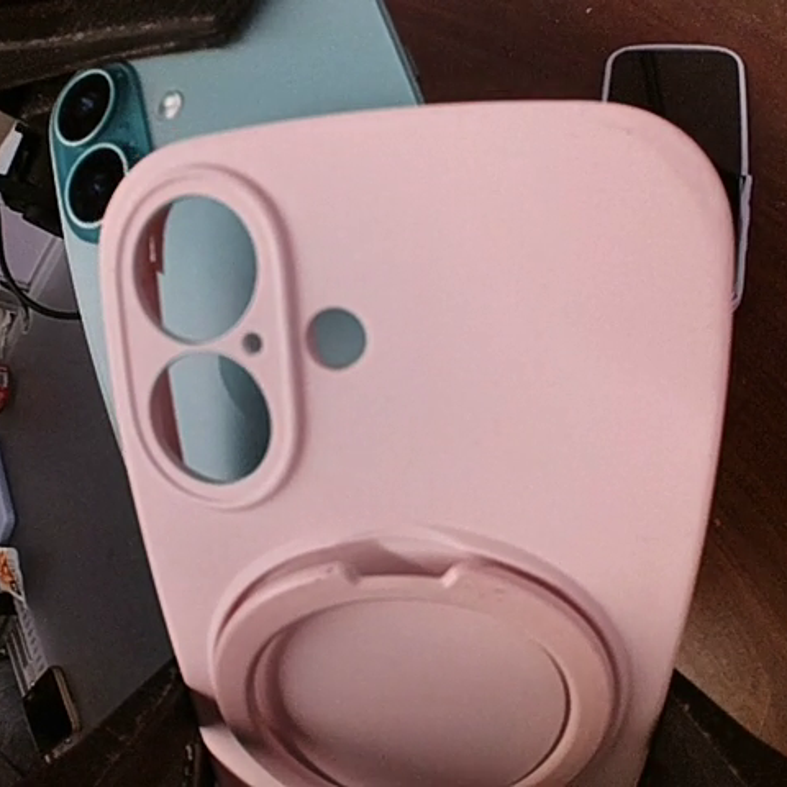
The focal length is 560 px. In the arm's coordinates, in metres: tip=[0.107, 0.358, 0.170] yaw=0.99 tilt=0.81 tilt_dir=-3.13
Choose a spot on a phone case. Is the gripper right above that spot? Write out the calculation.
Phone case: pixel (436, 594)
Where the gripper would land: (418, 687)
Error right in the image: about 0.021 m
Error up in the image: about 0.023 m
Image right, in the arm's axes = (cos(yaw), sin(yaw)) = (cos(0.99), sin(0.99)) = (0.549, 0.836)
Image up, in the arm's axes = (-sin(yaw), cos(yaw)) = (-0.836, 0.549)
Move = error right * image right + error up * image up = 0.021 * (0.549, 0.836) + 0.023 * (-0.836, 0.549) = (-0.008, 0.030) m
Goal = tip + move = (0.107, 0.358) + (-0.008, 0.030) = (0.099, 0.388) m
Length of the move = sqrt((-0.008)^2 + 0.030^2) = 0.031 m
Lined up (within 0.02 m)? 0.031 >= 0.02, so no
